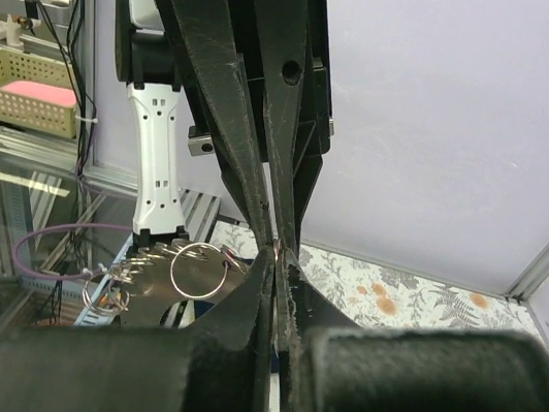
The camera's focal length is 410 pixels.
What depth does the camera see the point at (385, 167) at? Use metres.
approximately 0.808 m
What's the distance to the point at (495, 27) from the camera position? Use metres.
approximately 0.646 m
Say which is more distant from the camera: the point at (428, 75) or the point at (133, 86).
the point at (428, 75)
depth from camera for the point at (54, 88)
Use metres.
approximately 1.020 m
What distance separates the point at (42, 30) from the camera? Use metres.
approximately 1.210 m
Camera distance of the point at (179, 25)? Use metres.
approximately 0.153 m
